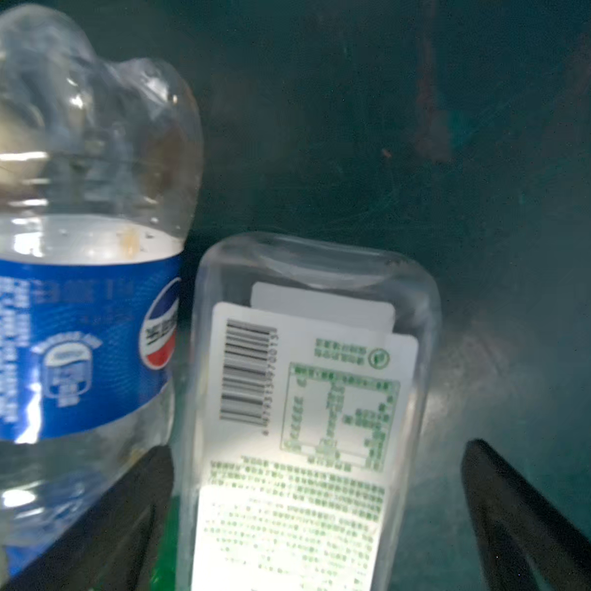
Input: Looking at the gripper, is the blue-capped bottle at pixel (54,144) off to its left or its right?
Output: left
Input: For the blue-capped bottle at pixel (54,144), give the up-or-down offset from the gripper's boresight in the wrist image. Answer in m. Roughly is fine. Count up as positive.
Output: +0.08
Input: How far back from the lens is the blue-capped bottle at pixel (54,144) in m? Roughly is fine.
Output: 0.07
